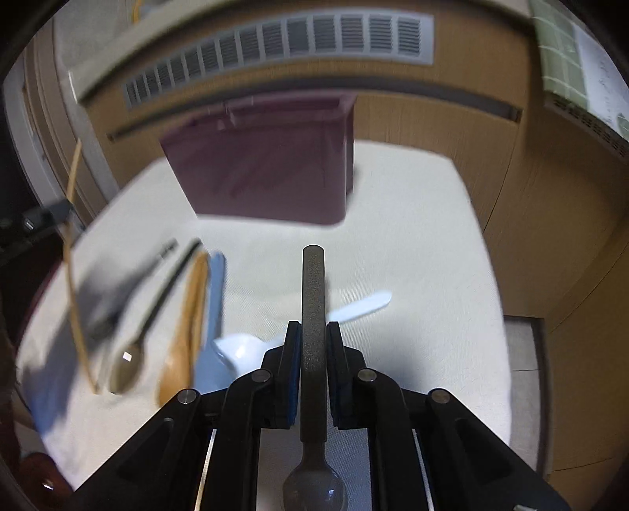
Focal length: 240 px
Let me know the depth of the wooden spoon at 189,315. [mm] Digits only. 164
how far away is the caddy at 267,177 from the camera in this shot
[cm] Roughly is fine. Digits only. 19
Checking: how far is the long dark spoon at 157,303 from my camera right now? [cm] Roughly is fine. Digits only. 18
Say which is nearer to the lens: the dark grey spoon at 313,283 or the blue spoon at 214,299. dark grey spoon
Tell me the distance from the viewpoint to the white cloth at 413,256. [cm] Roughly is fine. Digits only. 19
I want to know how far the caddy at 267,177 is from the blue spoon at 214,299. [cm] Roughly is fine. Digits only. 11
